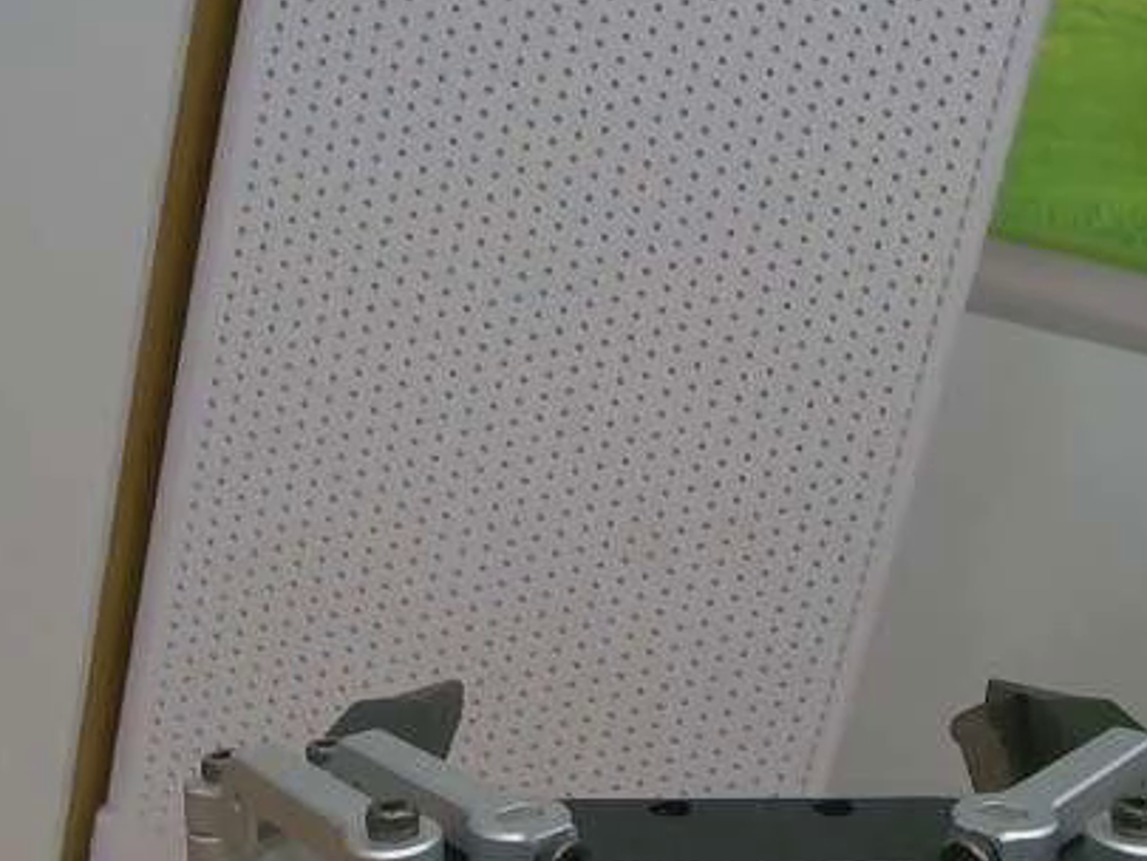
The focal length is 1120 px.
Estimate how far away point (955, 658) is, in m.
1.323
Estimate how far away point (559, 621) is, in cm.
83.3
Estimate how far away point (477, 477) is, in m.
0.818
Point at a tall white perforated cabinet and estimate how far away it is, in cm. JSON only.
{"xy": [610, 287], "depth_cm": 79.1}
